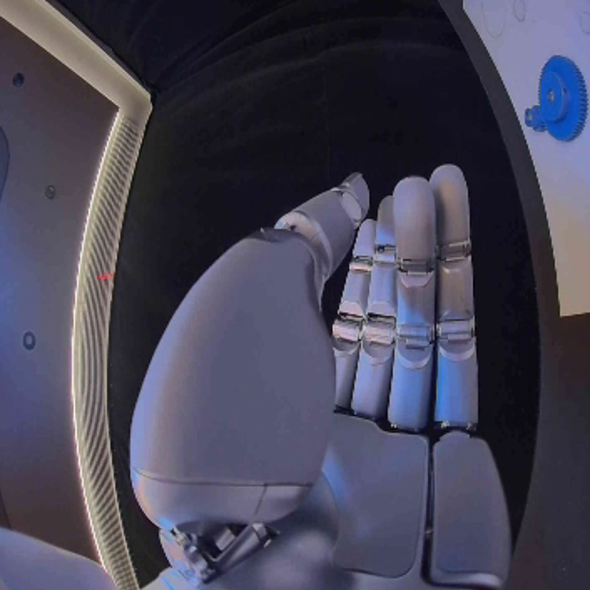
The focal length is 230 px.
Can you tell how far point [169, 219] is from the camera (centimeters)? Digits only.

92.4

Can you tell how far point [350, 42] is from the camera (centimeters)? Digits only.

59.1

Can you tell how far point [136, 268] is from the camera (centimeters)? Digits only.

103.3

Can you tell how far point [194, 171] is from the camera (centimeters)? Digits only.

87.6

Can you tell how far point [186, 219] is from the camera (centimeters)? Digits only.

85.7

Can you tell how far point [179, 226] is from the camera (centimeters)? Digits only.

87.5

